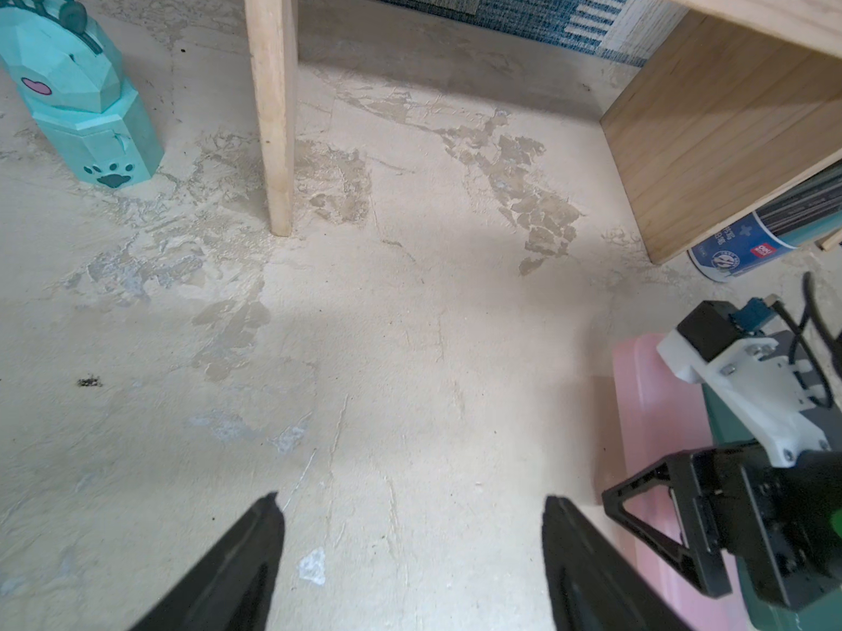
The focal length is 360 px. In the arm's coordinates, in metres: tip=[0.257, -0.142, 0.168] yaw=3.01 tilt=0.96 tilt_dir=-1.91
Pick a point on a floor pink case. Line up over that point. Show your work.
Floor pink case: at (650, 397)
Spot straight below the gripper: (346, 508)
Gap right in the image ≈ 0.213 m
Gap up in the image ≈ 0.067 m
Image right, in the arm's axes = (cos(yaw), sin(yaw)) = (cos(3.01), sin(3.01)) = (-0.991, 0.131)
Image up, in the arm's axes = (-sin(yaw), cos(yaw)) = (-0.131, -0.991)
Move = gap right × image right + gap up × image up = 0.213 × (-0.991, 0.131) + 0.067 × (-0.131, -0.991) = (-0.220, -0.038) m
Target = tip + move = (0.257, -0.142) + (-0.220, -0.038) = (0.037, -0.180) m
Length of the move = √((-0.220)² + (-0.038)²) = 0.223 m
Lined up before the move (within 0.02 m)? 0.223 ≥ 0.02, so no
